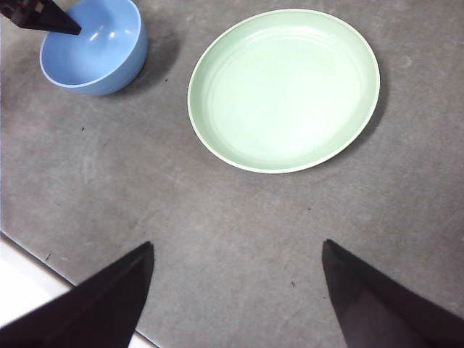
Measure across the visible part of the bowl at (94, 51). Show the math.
Real size ≈ 13.5 cm
Opposite edges: (40, 47), (147, 47)
Size in pixels = 147 - 40 = 107 px
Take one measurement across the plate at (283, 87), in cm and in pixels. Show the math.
Real size ≈ 20.0 cm
Opposite edges: (187, 91), (379, 91)
Size in pixels = 379 - 187 = 192 px
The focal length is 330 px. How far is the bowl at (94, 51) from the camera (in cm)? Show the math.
Distance from the camera = focal length * real size / size in pixels = 330 * 13.5 / 107 = 41.6 cm
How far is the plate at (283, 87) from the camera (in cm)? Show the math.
Distance from the camera = focal length * real size / size in pixels = 330 * 20.0 / 192 = 34.4 cm
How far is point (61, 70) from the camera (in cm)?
41.2
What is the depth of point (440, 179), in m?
0.301
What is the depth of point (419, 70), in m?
0.343
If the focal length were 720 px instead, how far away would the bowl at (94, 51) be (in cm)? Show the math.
Distance from the camera = focal length * real size / size in pixels = 720 * 13.5 / 107 = 90.8 cm
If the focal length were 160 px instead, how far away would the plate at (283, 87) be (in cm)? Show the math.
Distance from the camera = focal length * real size / size in pixels = 160 * 20.0 / 192 = 16.7 cm
